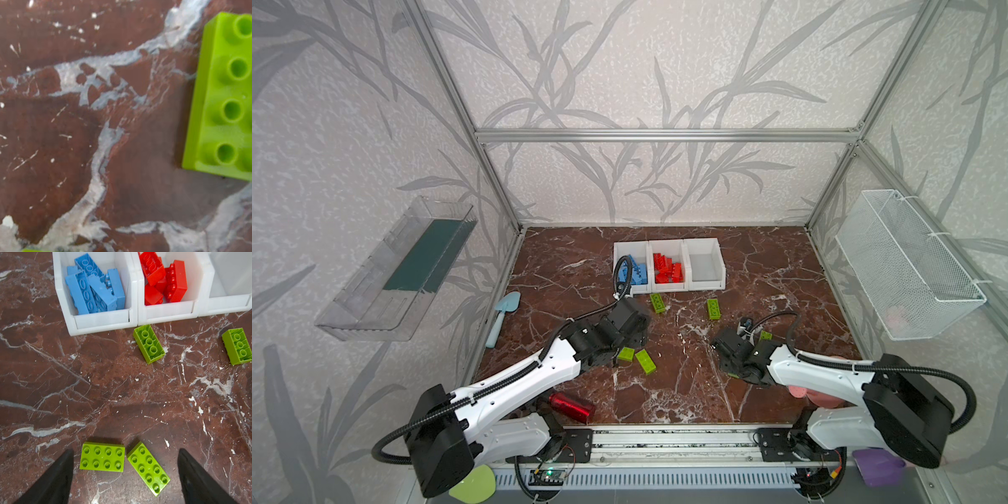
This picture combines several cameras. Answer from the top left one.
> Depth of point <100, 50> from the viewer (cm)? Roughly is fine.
~11 centimetres
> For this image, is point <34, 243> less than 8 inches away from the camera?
Yes
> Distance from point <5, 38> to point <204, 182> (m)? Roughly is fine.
~0.11 metres
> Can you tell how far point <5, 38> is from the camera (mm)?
~94 millimetres
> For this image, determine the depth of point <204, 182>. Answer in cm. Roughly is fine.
~12 centimetres
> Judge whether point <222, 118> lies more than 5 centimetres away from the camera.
Yes
